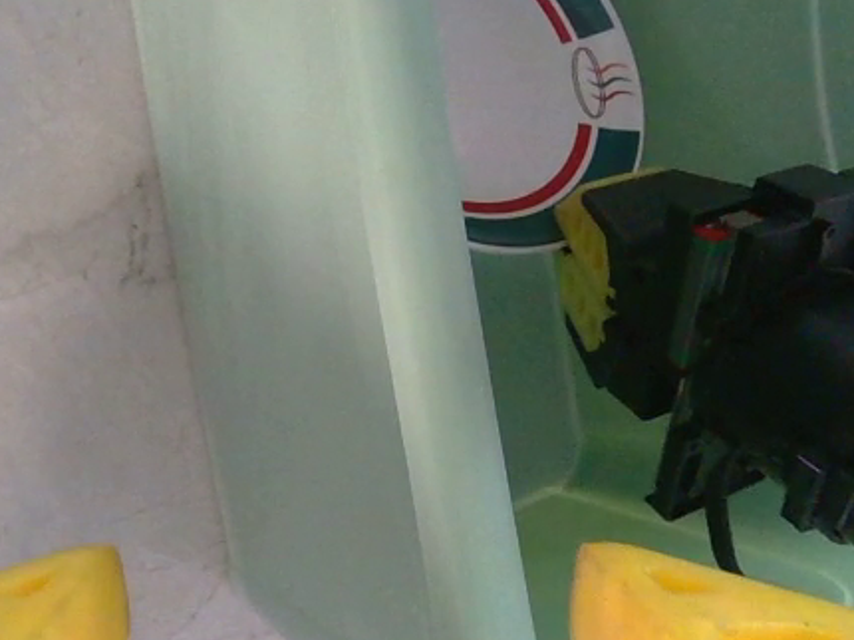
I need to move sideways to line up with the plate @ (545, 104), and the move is 82 mm to the right.
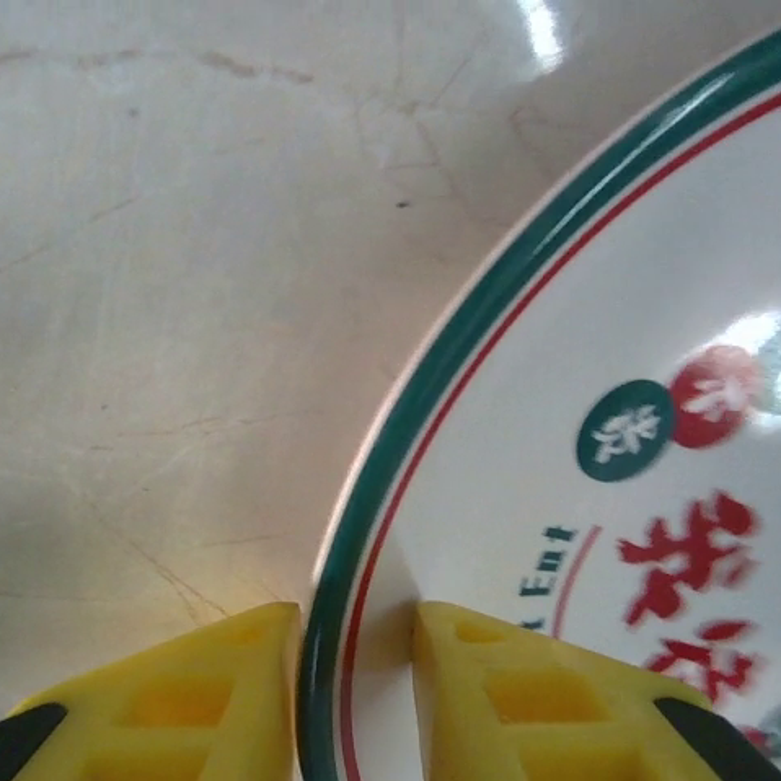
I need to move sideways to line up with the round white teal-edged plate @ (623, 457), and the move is 40 mm to the right.
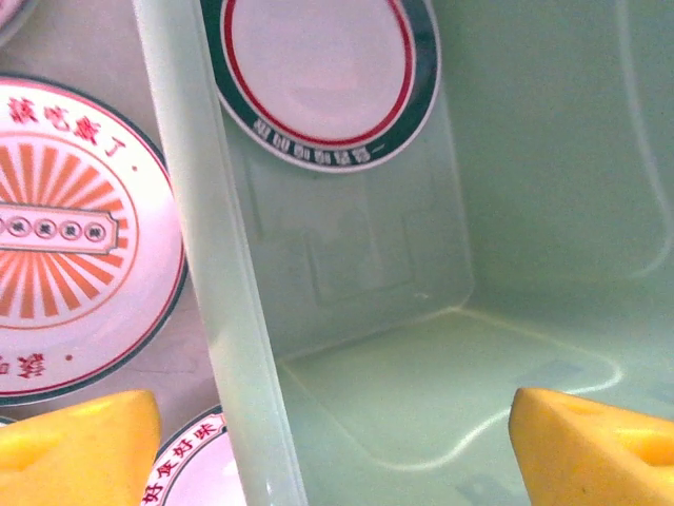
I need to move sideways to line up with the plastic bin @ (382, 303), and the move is 40 mm to the right.
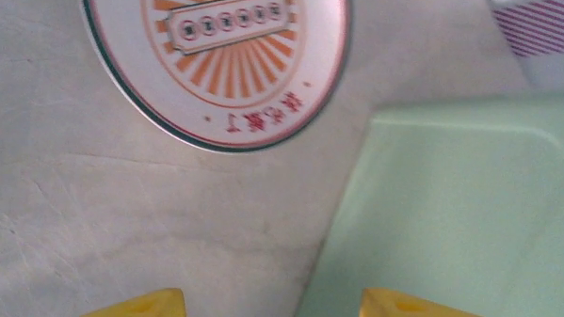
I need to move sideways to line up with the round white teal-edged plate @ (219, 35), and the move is 31 mm to the left.
